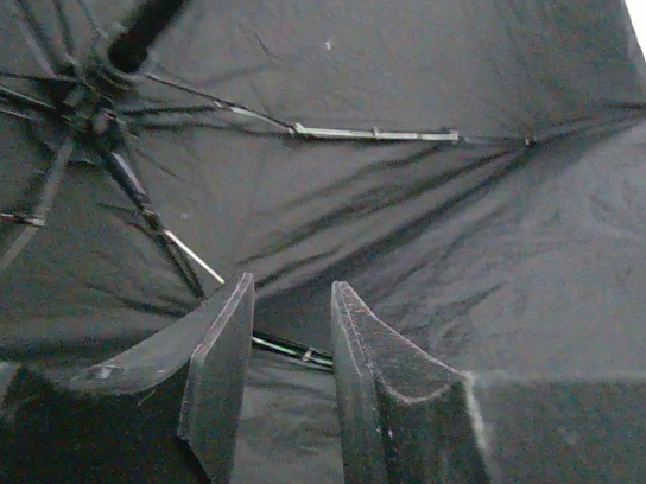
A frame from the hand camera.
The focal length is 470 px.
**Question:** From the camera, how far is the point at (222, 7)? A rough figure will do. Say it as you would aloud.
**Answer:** thirty-seven centimetres

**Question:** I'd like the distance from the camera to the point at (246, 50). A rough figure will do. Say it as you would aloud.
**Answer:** thirty-nine centimetres

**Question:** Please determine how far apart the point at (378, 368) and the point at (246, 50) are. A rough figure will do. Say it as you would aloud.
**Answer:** thirty-seven centimetres

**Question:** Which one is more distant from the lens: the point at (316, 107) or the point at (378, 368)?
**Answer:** the point at (316, 107)

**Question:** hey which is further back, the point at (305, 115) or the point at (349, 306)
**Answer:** the point at (305, 115)

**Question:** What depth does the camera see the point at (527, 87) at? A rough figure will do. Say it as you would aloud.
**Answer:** forty-six centimetres

